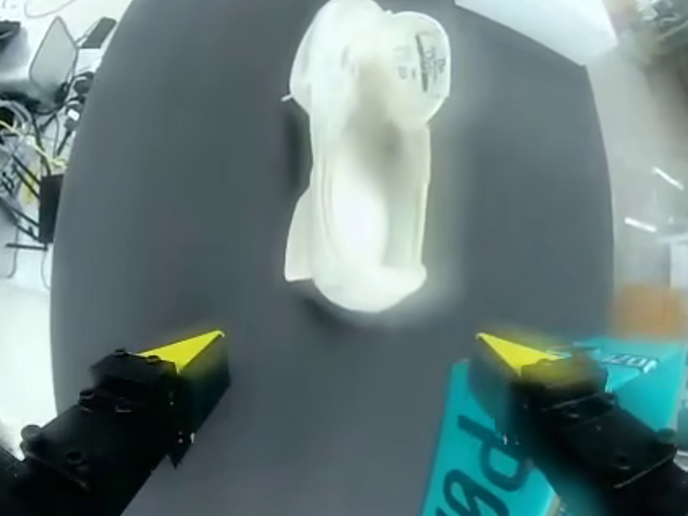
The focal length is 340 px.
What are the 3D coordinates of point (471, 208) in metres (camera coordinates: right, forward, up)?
(0.133, 0.338, 0.050)

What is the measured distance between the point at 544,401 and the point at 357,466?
0.949ft

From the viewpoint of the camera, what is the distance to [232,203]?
27.4 cm

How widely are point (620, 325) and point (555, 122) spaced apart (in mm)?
355

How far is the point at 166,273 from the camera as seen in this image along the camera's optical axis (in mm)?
257

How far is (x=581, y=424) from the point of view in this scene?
2.22 inches

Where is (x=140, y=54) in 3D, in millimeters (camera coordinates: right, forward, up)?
(-204, 248, 191)

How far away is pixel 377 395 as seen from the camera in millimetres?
304

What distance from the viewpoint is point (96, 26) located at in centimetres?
81.9

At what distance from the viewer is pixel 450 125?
0.335 meters

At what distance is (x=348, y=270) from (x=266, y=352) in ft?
0.392

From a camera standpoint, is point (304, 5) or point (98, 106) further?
point (304, 5)

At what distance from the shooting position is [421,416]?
315 millimetres

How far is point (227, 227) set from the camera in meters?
0.273

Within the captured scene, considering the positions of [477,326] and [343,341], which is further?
[477,326]

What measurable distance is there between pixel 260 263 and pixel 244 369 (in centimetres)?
9.2

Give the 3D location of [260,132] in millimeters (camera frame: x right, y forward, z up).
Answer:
(-75, 281, 109)

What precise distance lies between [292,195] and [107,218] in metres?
0.167

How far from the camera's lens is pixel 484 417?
262 mm

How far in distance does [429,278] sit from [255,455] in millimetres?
235

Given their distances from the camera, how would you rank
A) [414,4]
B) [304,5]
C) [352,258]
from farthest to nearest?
[414,4], [304,5], [352,258]

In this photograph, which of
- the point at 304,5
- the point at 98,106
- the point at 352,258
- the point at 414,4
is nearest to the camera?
the point at 352,258

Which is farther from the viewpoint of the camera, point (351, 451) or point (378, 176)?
point (351, 451)
